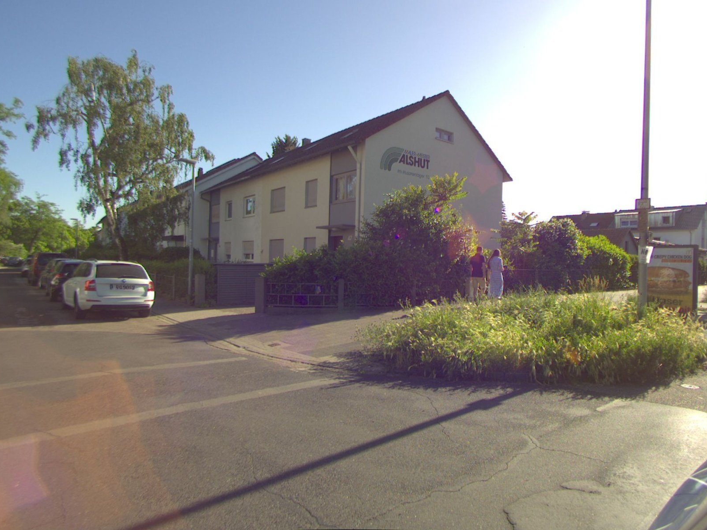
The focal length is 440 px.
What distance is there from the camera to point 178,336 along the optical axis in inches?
344

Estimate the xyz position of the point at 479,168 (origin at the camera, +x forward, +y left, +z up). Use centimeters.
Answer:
(2282, -654, 481)

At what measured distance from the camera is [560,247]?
1900 cm

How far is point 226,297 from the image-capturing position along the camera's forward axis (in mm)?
14965

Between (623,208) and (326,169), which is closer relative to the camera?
(326,169)

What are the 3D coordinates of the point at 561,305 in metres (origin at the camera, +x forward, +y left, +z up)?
(8.81, -4.16, -0.78)

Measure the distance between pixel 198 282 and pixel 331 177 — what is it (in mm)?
8673

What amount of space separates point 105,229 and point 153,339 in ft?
70.3

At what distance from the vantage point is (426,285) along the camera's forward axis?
13.2 m

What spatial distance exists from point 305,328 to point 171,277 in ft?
29.7

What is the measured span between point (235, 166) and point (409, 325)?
2976cm

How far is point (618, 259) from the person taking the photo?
75.0 feet

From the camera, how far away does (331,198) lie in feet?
66.7

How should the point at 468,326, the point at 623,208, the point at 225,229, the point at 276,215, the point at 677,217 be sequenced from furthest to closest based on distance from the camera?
the point at 623,208 → the point at 677,217 → the point at 225,229 → the point at 276,215 → the point at 468,326

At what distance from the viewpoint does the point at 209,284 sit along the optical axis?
14.5 m

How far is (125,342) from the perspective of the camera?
781 cm

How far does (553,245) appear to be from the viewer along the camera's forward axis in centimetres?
1901

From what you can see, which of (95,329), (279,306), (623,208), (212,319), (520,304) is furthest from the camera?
(623,208)

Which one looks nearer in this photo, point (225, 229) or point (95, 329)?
point (95, 329)

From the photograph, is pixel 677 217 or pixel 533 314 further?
pixel 677 217

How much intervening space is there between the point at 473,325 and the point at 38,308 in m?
12.6

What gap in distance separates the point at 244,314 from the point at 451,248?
21.7ft

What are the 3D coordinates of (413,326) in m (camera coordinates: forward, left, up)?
(7.11, -0.97, -0.95)
